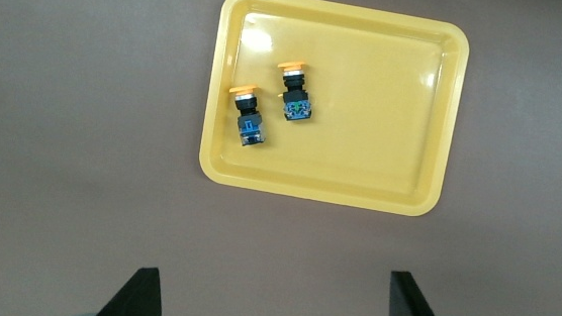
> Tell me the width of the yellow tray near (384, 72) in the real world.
approx. 336 millimeters
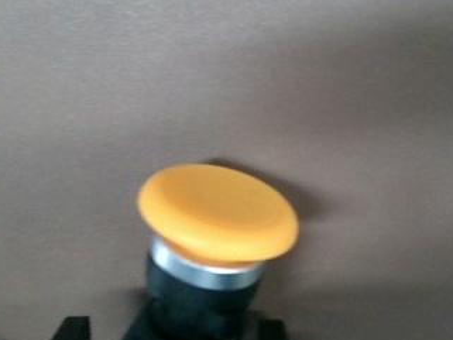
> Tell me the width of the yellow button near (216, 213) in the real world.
approx. 38 millimeters
